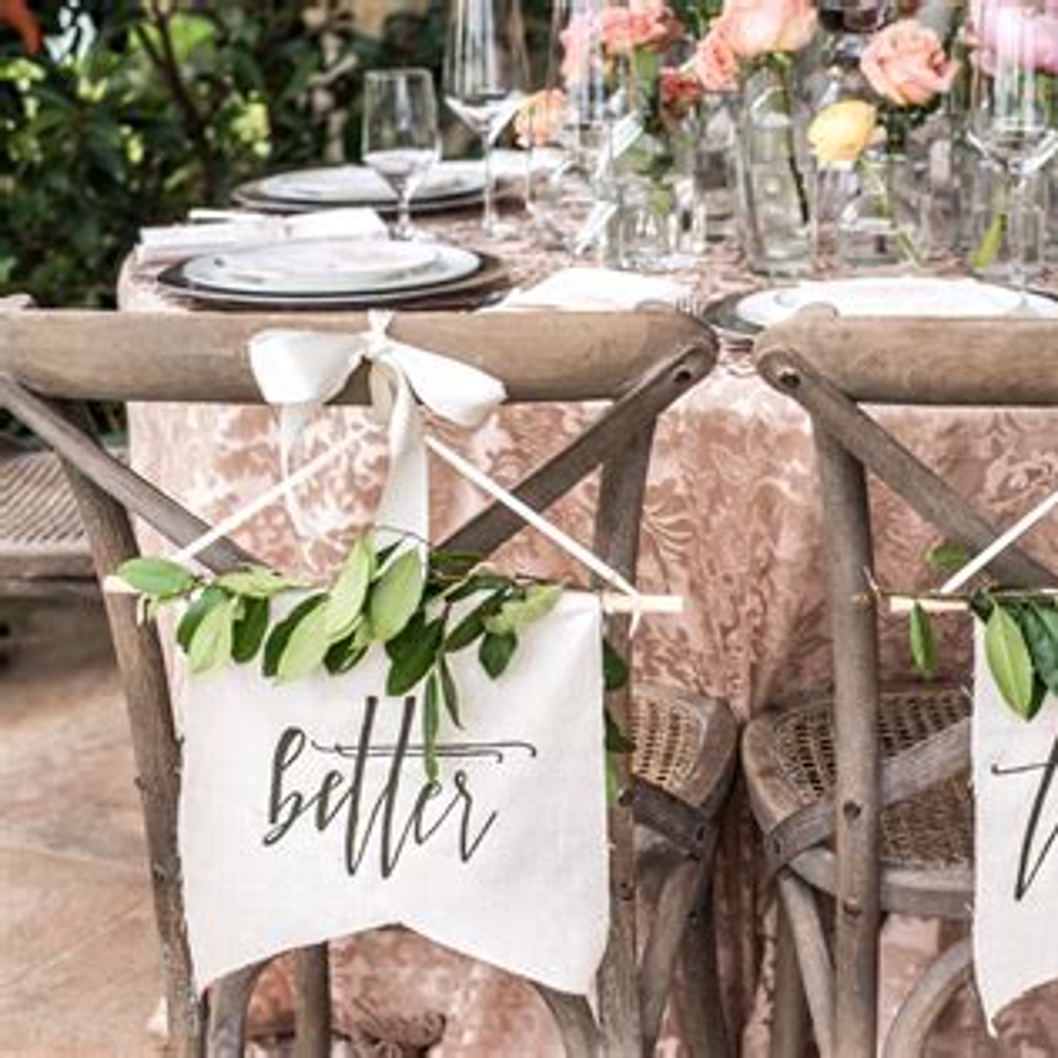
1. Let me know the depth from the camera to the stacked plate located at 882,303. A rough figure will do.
2.7 m.
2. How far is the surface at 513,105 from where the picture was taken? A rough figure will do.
3.2 m.
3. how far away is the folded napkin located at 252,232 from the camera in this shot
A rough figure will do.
3.1 m.
